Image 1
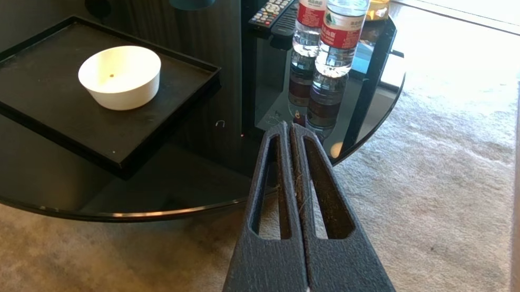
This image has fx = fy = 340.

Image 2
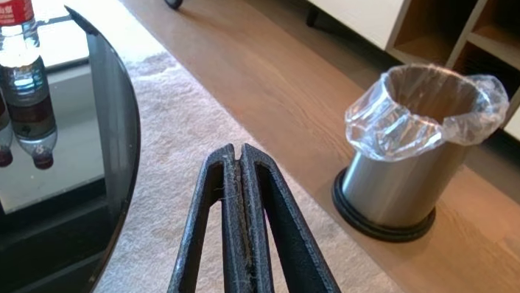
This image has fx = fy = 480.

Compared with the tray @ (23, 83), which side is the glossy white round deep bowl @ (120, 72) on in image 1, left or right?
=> Right.
